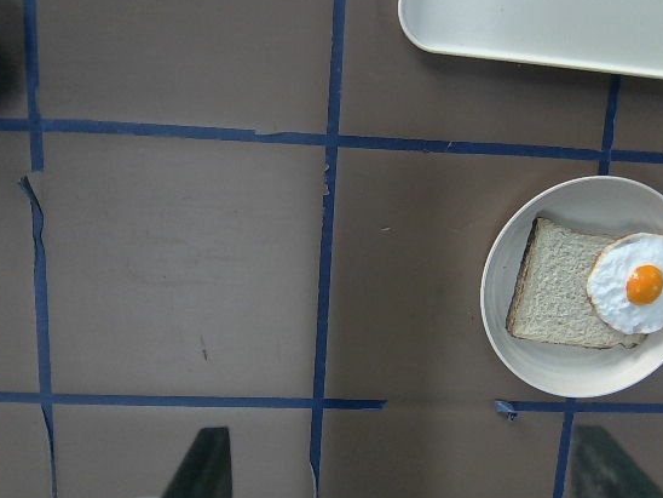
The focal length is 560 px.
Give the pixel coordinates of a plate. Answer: (569, 373)
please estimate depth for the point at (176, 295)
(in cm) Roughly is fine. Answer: 49
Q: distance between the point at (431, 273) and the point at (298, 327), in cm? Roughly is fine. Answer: 13
